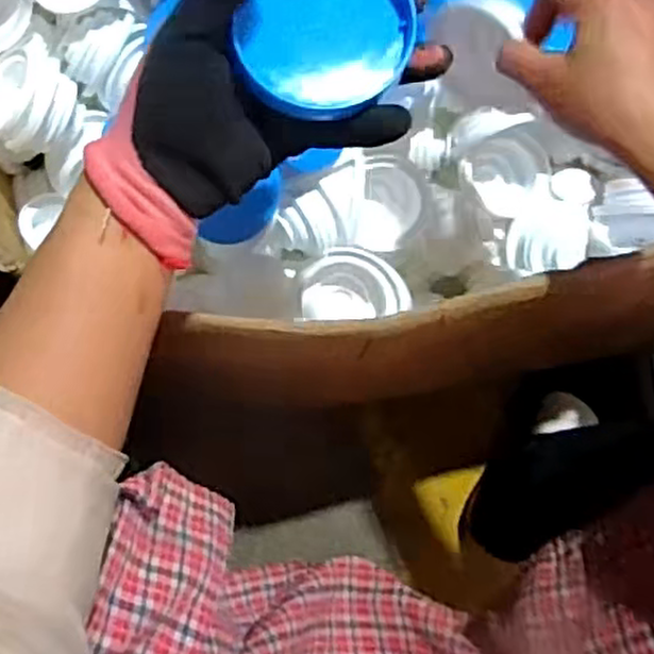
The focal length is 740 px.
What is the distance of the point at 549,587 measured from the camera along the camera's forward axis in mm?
528

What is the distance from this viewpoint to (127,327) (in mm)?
315

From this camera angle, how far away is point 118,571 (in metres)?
0.393

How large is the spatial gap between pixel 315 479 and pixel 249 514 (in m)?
0.075

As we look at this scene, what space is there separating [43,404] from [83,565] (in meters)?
0.069

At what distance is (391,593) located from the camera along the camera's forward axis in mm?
551

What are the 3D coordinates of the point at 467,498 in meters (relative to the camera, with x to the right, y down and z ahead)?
(0.126, 0.158, 0.840)

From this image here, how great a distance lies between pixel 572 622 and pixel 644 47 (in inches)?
12.65

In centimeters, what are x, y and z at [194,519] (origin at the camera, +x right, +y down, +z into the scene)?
(-8.0, 10.5, 44.4)

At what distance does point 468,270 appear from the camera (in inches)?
25.75

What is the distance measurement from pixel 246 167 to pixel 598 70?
18.2cm

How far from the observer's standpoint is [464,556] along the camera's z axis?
838mm

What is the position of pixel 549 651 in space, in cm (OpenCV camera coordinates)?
(11.4, 17.1, 50.0)

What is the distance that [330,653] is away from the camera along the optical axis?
0.537 metres

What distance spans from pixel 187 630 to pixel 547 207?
1.344 ft

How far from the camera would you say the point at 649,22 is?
38.1cm

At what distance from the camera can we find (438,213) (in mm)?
602
